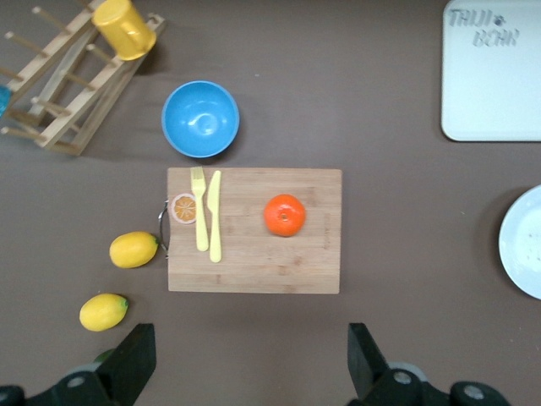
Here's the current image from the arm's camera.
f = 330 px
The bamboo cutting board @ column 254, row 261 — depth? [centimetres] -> 62.3 cm, roughly.
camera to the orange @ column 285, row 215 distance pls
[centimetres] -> 56.6 cm.
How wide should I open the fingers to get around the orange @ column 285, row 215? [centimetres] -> About 7.4 cm across.
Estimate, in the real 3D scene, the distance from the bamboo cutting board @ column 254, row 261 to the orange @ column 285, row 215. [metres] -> roughly 0.121 m
